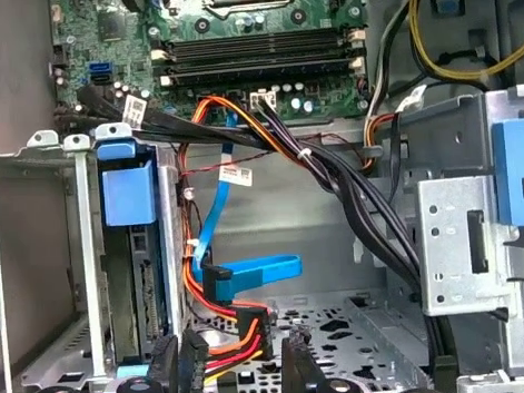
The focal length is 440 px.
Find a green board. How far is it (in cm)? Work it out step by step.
Pixel: (97, 30)
Opposite edges: (52, 15), (364, 15)
Size in pixels = 364 − 52 = 312 px
Real size ≈ 24.2 cm
Depth = focal length × real size ÷ size in pixels = 440 × 24.2 ÷ 312 = 34.1 cm
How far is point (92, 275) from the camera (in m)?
0.210
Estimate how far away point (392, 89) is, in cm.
34.5
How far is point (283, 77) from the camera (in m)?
0.338
